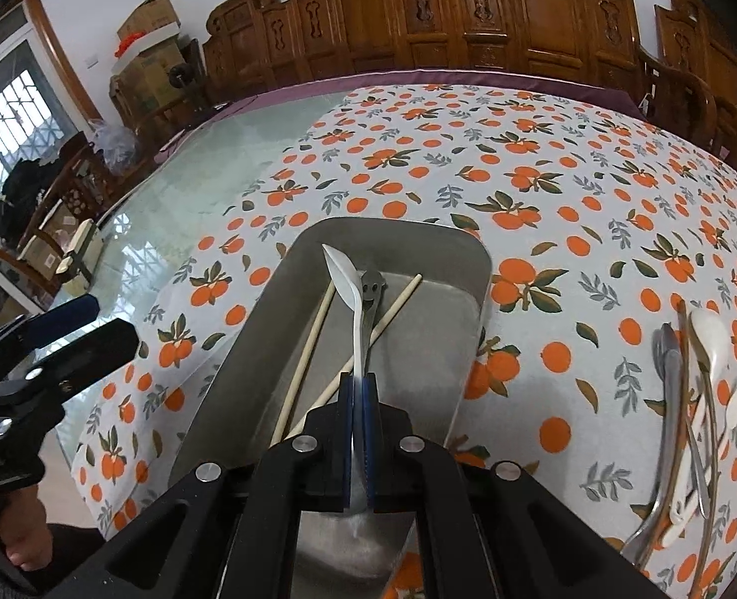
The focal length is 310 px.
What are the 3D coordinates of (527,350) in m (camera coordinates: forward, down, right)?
(0.171, 0.031, 0.099)

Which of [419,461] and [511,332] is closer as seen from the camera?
[419,461]

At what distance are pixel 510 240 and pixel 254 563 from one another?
0.809 feet

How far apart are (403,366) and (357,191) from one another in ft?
0.636

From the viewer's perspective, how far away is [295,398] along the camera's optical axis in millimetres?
187

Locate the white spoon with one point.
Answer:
(350,291)

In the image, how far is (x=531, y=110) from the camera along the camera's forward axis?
0.350 m

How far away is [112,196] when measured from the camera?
105.0cm

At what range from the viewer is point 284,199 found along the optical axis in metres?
0.322

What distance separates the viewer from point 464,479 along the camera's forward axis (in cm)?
6.4

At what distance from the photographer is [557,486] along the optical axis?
121 millimetres

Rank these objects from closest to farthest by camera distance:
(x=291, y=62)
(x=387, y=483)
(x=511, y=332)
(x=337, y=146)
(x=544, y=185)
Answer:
(x=387, y=483)
(x=511, y=332)
(x=544, y=185)
(x=337, y=146)
(x=291, y=62)

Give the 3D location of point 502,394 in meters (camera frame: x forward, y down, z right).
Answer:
(0.161, 0.055, 0.078)

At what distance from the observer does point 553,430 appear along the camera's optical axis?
0.459 feet

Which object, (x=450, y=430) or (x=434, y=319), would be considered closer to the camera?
(x=450, y=430)

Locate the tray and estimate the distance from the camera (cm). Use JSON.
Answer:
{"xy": [463, 270], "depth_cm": 18.6}

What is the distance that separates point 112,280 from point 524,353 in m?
0.547

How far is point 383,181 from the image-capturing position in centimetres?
30.2

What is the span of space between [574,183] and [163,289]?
0.459 m
